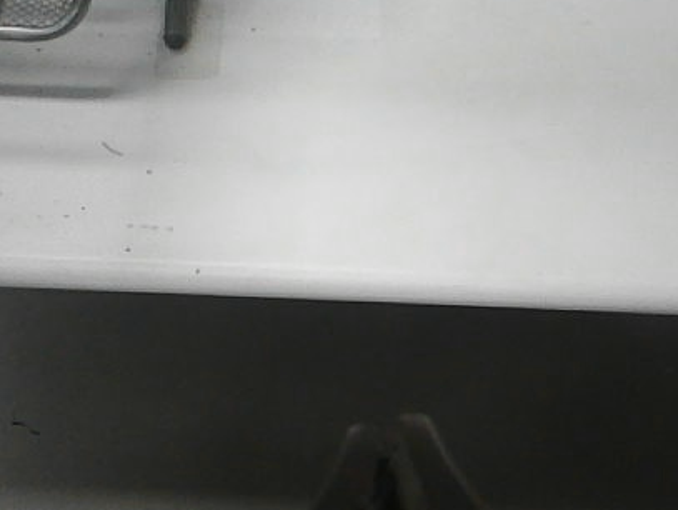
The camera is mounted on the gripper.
Q: Is the spot at pixel (522, 482) located more distant from the camera compared to the spot at pixel (75, 14)? Return a boolean.
A: True
Q: Is the spot at pixel (22, 464) located more distant from the camera compared to the spot at pixel (450, 80)? Return a boolean.
A: True
Q: Is the spot at pixel (355, 279) located more distant from the camera compared to the spot at pixel (95, 420)? Return a boolean.
A: False
Q: distance camera the spot at pixel (640, 250)
[inches]
A: Relative to the camera, the spot at pixel (640, 250) sits at a depth of 13.6in.
Q: what is distance between the spot at pixel (22, 464) and the spot at pixel (522, 482)
[inches]
A: The spot at pixel (522, 482) lies at a distance from the spot at pixel (22, 464) of about 24.1in.
